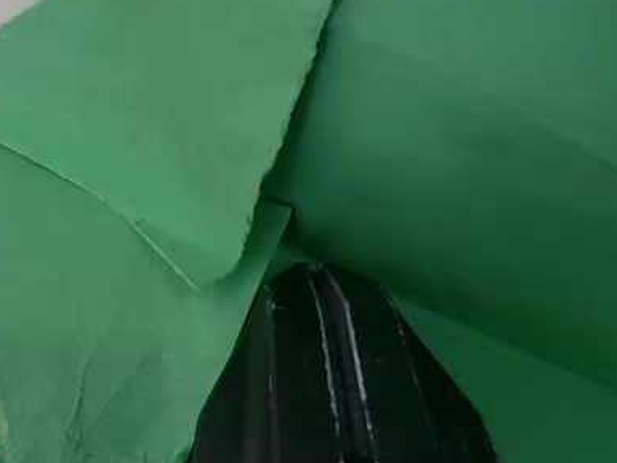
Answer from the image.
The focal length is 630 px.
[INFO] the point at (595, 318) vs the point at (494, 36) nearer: point at (494, 36)
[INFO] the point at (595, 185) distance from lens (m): 0.07
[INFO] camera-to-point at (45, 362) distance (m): 0.08
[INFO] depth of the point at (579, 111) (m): 0.07
